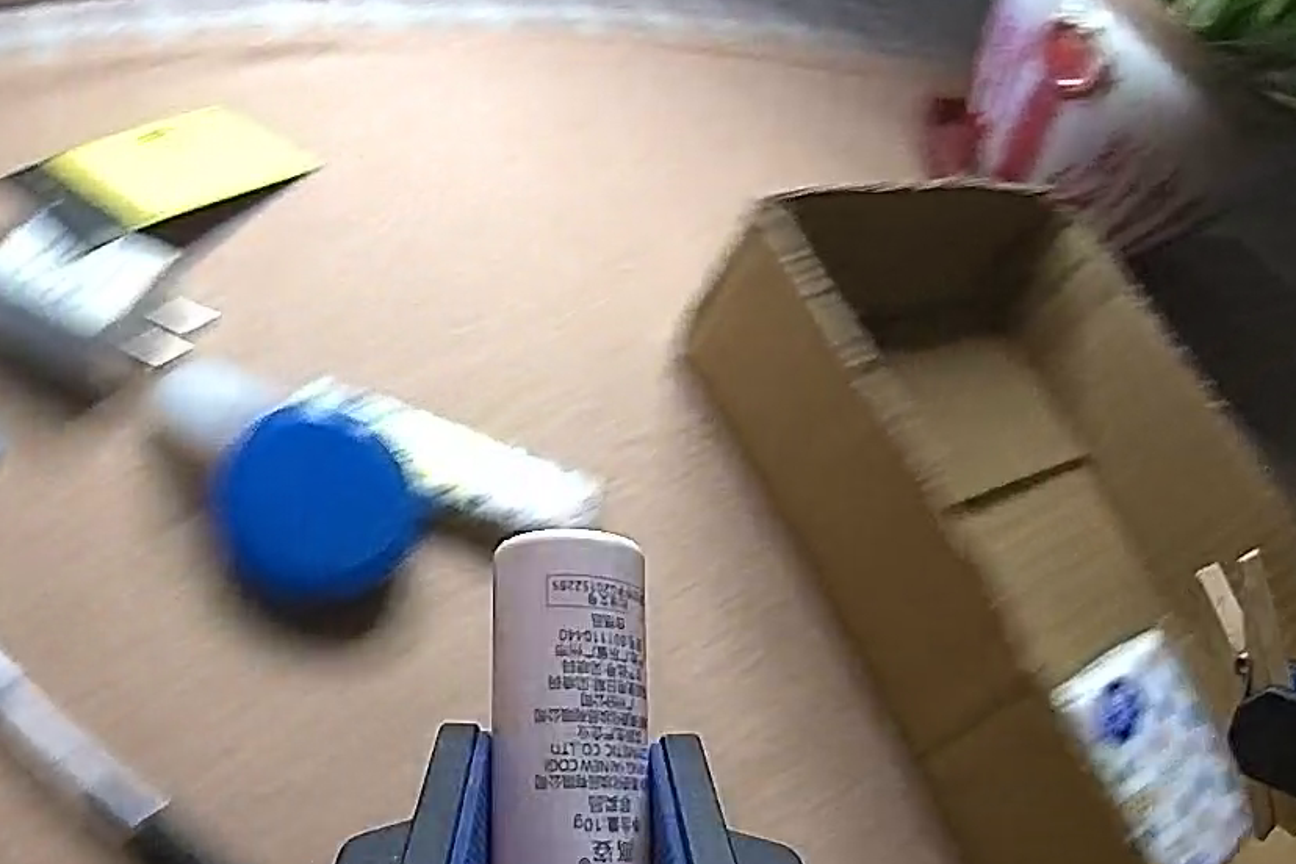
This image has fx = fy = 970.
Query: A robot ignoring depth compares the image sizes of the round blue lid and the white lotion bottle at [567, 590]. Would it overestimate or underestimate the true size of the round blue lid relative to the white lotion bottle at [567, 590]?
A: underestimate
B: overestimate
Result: A
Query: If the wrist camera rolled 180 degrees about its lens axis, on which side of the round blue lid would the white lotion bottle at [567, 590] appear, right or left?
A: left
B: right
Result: A
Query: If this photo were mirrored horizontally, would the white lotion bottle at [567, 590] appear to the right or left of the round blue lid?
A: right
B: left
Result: B
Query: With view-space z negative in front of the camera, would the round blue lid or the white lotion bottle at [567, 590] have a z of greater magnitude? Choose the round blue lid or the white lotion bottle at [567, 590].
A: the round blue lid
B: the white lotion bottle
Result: A
